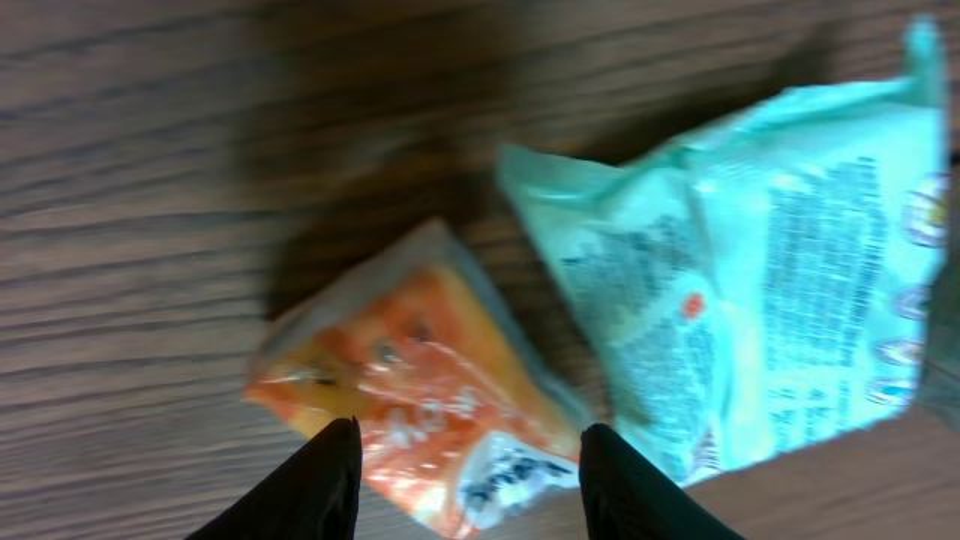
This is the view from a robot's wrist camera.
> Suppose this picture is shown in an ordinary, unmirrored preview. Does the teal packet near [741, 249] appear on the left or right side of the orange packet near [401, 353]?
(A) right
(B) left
A
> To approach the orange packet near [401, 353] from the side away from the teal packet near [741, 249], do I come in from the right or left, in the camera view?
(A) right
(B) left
B
